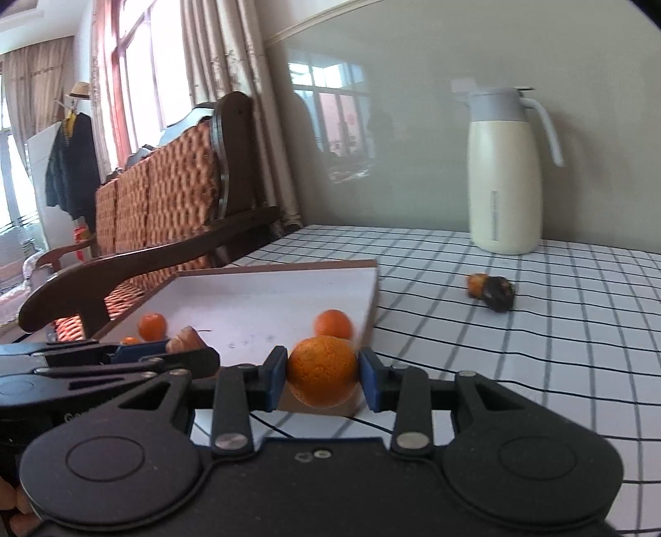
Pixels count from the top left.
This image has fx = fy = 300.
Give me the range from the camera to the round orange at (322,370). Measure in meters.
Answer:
0.119 meters
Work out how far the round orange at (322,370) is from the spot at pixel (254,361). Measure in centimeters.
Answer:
20.1 centimeters
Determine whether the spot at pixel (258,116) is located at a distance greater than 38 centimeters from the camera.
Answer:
yes
